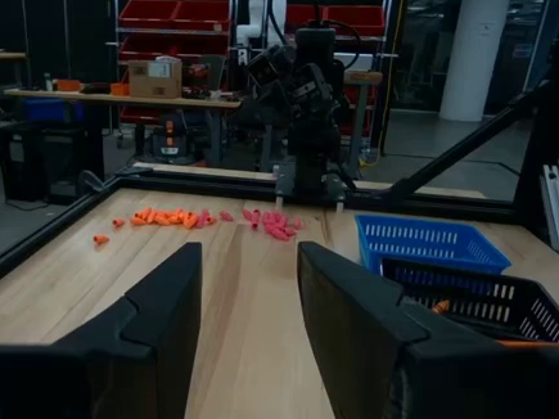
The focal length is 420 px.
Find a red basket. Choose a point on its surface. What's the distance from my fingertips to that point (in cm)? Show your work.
Where the fingertips would meet: at (258, 264), depth ~ 11.0 cm
Red basket: at (201, 14), depth ~ 367.3 cm
Forward = object depth - fingertip depth = 367.3 - 11.0 = 356.3 cm
Right of the fingertips ~ -17.9 cm
Down from the fingertips ~ -158.3 cm
Straight-line distance = sqrt(forward**2 + right**2 + down**2) = sqrt(356.3**2 + (-17.9)**2 + (-158.3)**2) = 390.3 cm
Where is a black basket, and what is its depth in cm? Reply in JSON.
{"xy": [504, 305], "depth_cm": 43.1}
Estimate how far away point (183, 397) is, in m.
0.080
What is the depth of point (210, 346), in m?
0.390
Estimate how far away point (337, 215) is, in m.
0.720
